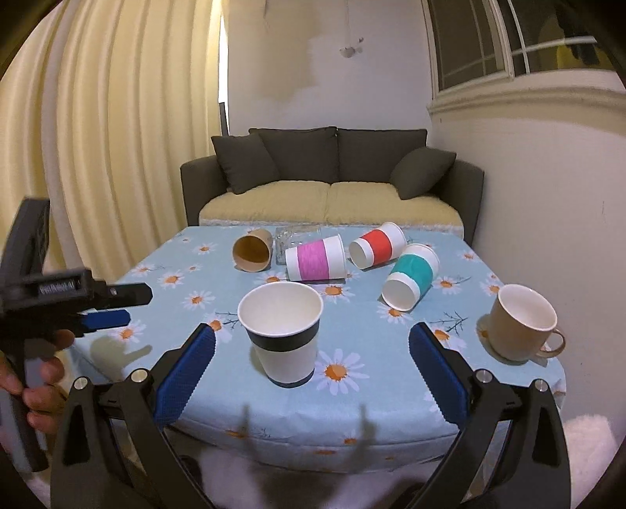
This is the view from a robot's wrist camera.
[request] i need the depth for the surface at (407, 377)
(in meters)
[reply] 0.22 m
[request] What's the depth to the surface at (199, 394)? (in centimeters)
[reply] 21 cm
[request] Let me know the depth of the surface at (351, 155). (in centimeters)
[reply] 129 cm
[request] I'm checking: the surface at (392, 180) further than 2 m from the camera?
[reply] No
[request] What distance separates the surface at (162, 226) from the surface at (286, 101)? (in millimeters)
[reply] 1099 mm
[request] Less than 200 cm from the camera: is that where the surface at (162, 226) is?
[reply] Yes
